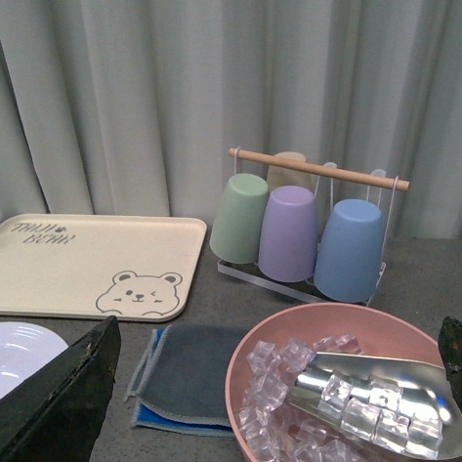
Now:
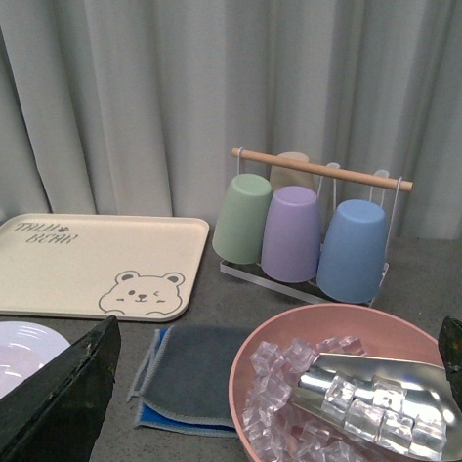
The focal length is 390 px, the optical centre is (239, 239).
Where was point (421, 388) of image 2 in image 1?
[417, 386]
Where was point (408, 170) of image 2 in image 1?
[405, 169]
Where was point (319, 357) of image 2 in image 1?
[316, 356]
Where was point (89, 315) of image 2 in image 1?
[86, 315]
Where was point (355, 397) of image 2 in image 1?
[351, 395]
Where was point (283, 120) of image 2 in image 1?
[280, 120]
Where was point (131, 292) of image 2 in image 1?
[128, 292]
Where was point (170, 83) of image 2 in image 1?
[167, 83]
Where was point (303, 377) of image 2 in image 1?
[300, 376]
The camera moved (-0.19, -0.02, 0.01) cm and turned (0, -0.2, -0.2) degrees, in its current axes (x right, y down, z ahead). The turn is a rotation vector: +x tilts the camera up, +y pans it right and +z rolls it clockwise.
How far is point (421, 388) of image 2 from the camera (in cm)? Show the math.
In image 1: (417, 386)
Lens distortion: small
Without the rotation = (417, 386) rotated by (0, 0.2, 0.2) degrees = (418, 387)
Disparity in x = 418 − 421 = -3 px, too small to triangulate
Depth ≈ 30.5 cm
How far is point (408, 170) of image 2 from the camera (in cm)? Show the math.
In image 1: (405, 169)
Lens distortion: small
Without the rotation = (405, 169) rotated by (0, 0.2, 0.2) degrees = (407, 169)
Disparity in x = 407 − 408 = -1 px, too small to triangulate
Depth ≈ 68.2 cm
